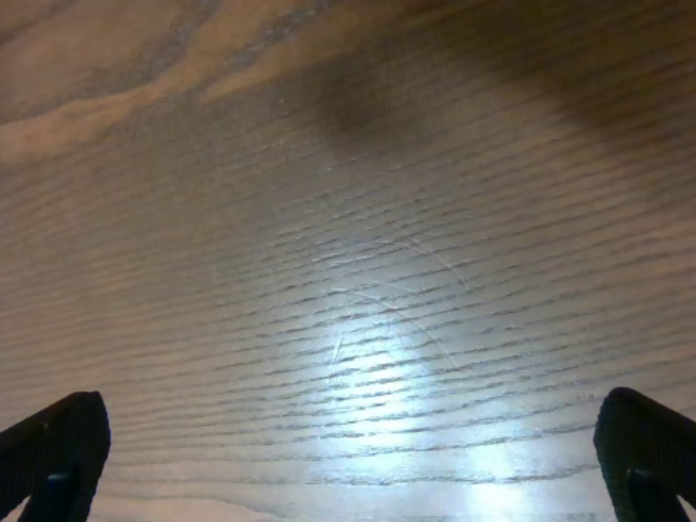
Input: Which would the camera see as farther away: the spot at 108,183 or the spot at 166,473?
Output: spot at 166,473
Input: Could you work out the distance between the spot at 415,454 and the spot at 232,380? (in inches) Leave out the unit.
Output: 3.2
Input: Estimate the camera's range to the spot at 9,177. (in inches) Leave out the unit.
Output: 8.1
